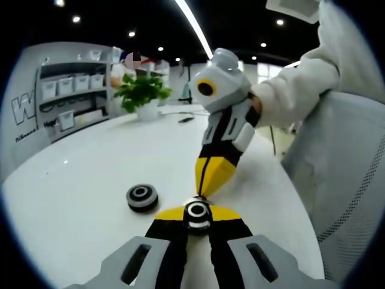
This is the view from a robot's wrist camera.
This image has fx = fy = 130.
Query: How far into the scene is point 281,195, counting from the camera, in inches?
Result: 6.0 in.
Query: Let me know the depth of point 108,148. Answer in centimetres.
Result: 33.7 cm.
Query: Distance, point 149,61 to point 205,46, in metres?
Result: 1.780 m.
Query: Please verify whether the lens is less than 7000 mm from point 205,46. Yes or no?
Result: Yes.
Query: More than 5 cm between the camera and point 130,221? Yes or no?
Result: Yes.
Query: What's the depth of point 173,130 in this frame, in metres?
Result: 0.488 m.
